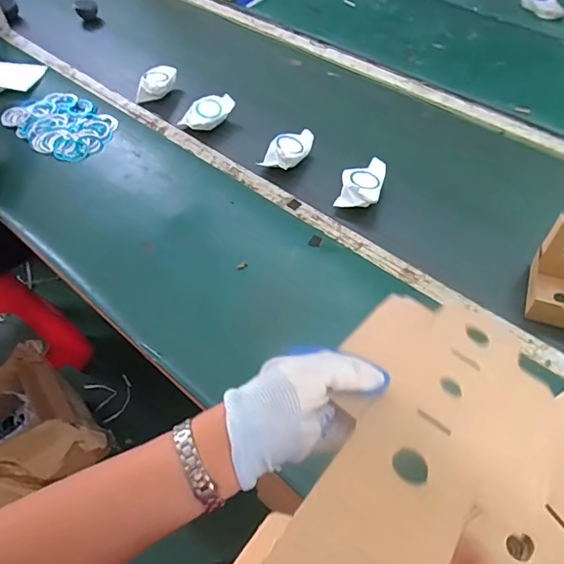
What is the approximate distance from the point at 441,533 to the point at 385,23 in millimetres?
1306

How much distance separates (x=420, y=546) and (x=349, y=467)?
0.063m

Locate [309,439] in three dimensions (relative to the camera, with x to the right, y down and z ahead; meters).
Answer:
(0.021, 0.118, 0.364)

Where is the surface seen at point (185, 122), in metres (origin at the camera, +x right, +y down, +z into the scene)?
(-0.202, -0.335, 1.022)

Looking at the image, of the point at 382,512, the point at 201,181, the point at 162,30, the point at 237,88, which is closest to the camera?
the point at 382,512

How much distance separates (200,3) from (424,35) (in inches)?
25.03

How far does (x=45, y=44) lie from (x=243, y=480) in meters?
1.419

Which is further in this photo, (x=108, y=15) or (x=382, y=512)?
(x=108, y=15)

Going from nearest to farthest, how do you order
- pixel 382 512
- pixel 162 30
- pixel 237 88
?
pixel 382 512
pixel 237 88
pixel 162 30

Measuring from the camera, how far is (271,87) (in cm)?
110.2

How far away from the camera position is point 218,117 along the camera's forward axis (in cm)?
102.1

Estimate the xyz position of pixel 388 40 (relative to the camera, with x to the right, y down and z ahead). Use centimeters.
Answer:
(27.3, -61.9, 124.3)

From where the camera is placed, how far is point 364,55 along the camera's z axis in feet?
3.923

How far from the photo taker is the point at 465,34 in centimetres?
120.1

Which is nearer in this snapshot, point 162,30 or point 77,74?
point 77,74

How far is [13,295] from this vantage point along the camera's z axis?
128.9cm

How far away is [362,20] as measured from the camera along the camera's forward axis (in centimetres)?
130.5

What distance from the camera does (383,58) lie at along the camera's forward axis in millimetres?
1184

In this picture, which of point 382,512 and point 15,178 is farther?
point 15,178

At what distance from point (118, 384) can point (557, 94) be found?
1.385m

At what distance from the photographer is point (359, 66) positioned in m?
1.153

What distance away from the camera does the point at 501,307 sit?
2.486 feet

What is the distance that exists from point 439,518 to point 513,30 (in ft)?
4.003
